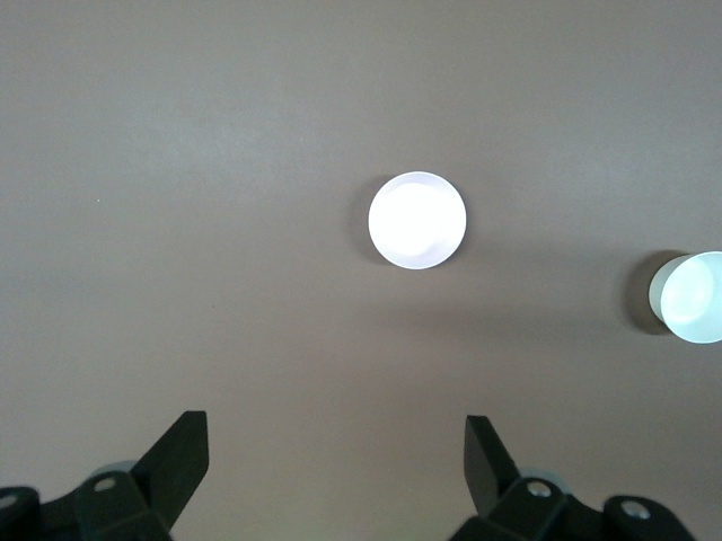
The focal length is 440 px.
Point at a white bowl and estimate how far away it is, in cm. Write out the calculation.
Location: (690, 295)
Opposite edges: (684, 256), (684, 339)
Size in the image = 339 - 256 = 83 px
True size: about 11.0 cm
Depth = focal length * true size / size in the image = 440 * 11.0 / 83 = 58.3 cm
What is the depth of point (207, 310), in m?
0.60
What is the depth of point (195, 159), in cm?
57.0
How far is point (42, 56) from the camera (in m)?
0.55
